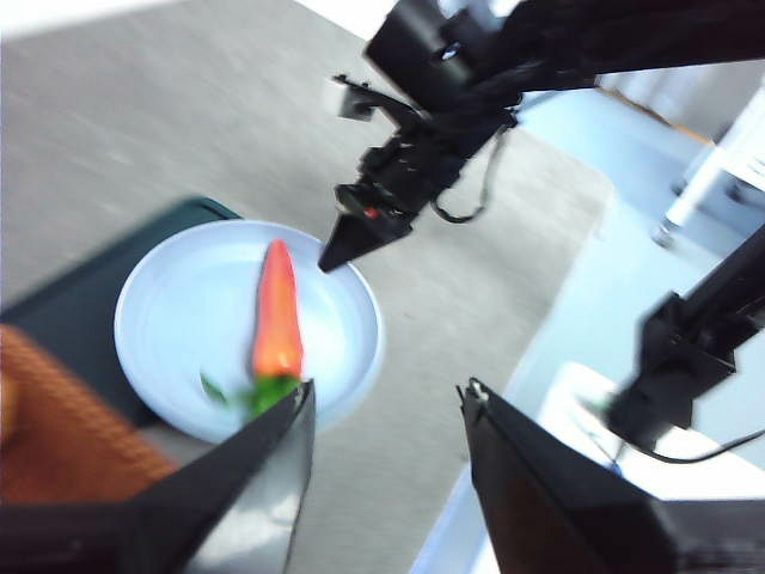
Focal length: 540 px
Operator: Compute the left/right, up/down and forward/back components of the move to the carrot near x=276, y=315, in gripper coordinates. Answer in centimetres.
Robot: 11 left / 13 down / 34 forward
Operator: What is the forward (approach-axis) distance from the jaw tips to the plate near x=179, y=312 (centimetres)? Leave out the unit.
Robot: 34
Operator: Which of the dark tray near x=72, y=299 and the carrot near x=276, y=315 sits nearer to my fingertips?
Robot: carrot
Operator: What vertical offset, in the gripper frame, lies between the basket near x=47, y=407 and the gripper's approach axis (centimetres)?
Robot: 13 down
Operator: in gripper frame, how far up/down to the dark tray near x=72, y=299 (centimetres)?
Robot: 11 down
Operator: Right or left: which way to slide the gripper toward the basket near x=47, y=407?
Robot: left
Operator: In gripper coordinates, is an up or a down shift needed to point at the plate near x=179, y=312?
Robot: down
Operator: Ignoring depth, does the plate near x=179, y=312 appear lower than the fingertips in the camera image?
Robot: no
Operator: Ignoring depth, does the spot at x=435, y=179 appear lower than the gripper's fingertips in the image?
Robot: no
